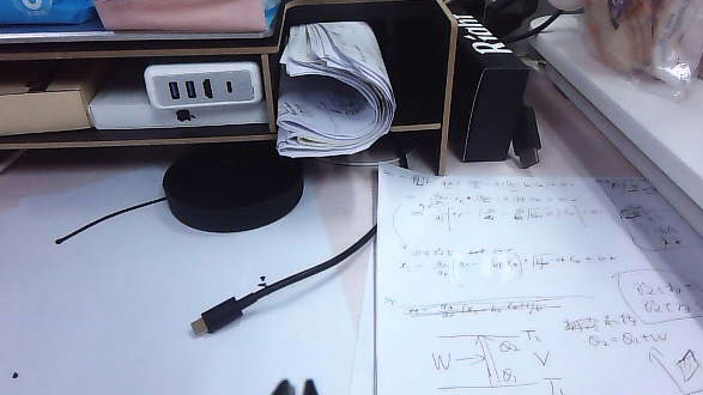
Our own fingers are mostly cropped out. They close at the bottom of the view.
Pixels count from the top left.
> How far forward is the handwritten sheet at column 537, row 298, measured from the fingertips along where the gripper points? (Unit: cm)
16.7 centimetres
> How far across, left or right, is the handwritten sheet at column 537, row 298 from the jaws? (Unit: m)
right 0.110 metres
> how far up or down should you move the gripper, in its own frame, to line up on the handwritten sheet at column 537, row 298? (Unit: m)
down 0.139 metres
